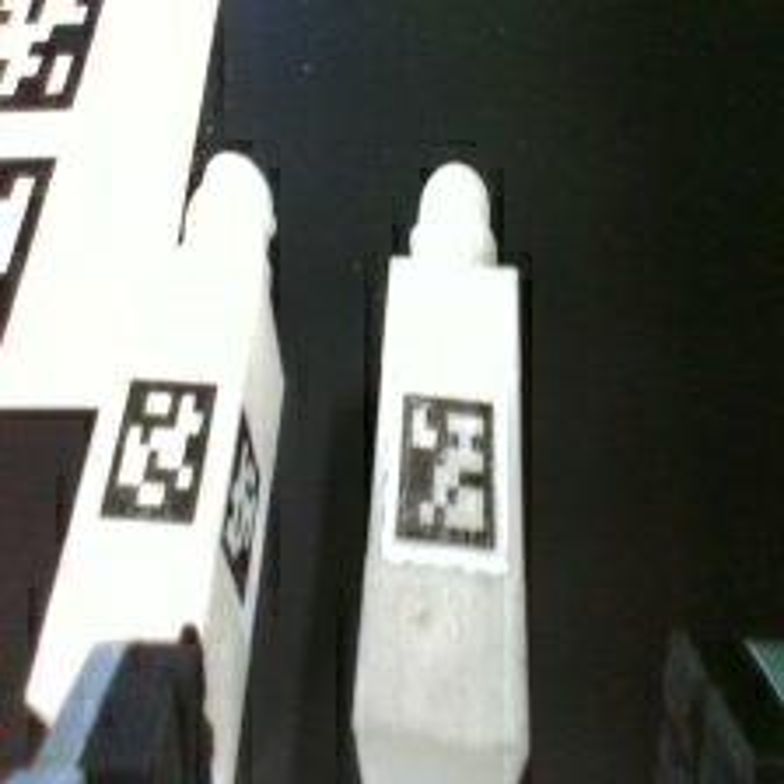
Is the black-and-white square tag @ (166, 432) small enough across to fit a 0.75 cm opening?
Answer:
no
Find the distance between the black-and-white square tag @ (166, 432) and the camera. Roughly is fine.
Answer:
12 cm
